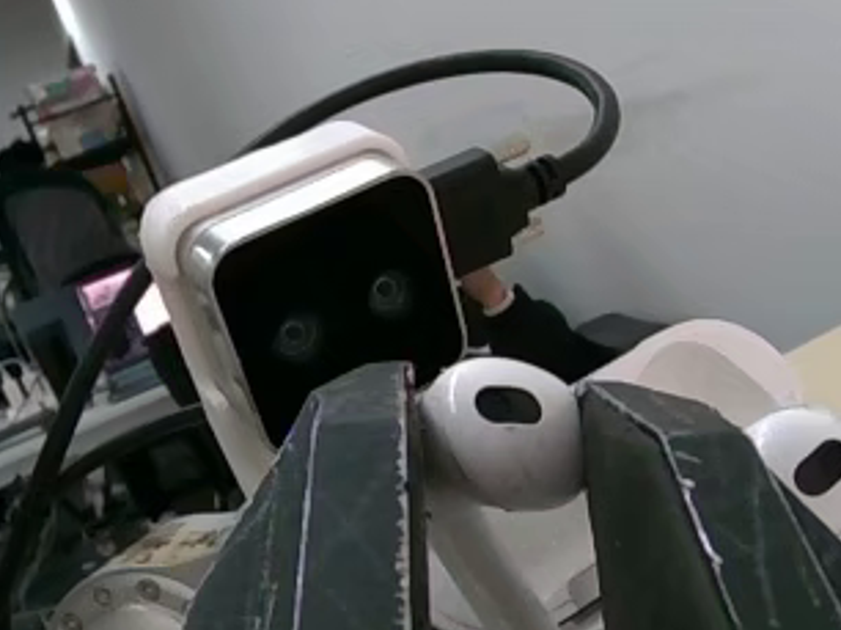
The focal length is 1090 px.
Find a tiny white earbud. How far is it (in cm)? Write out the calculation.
Location: (498, 416)
Edges: (501, 359), (501, 507)
Span in the image = 507 - 359 = 148 px
Physical span: about 1.4 cm
Distance from the camera = focal length * physical span / span in the image = 1090 * 1.4 / 148 = 10.3 cm
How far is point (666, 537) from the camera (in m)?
0.073
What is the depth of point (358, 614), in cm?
6.3
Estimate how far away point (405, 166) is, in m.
0.172
